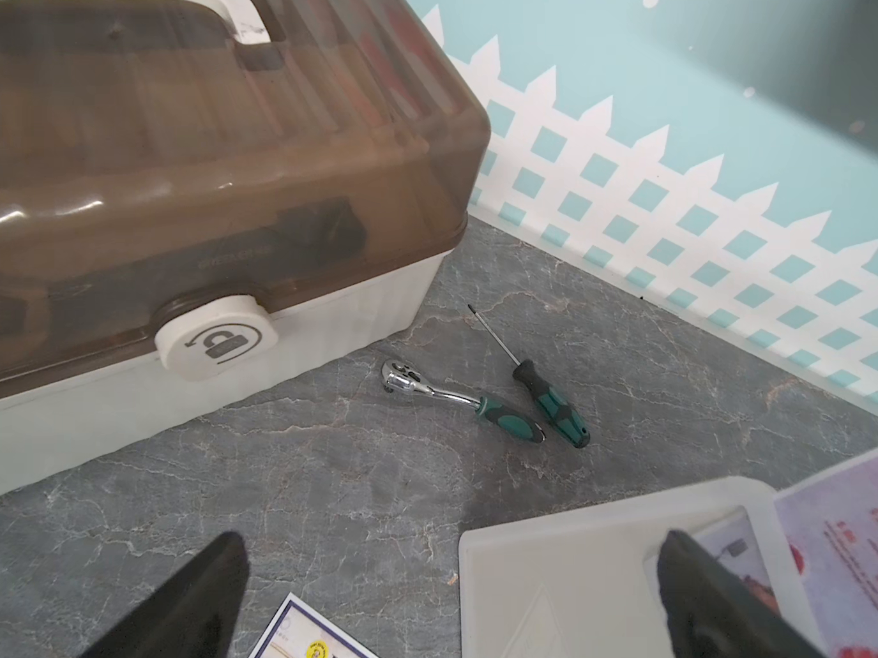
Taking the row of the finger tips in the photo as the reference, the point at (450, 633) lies below it.
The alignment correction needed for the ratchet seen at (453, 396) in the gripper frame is 0.5 centimetres right and 13.9 centimetres down.
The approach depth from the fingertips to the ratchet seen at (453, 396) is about 23.9 centimetres.
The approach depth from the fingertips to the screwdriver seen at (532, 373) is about 26.9 centimetres.
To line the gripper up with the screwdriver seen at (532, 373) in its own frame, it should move 7.9 centimetres right and 13.7 centimetres down.
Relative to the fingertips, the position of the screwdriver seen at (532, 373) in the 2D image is higher.
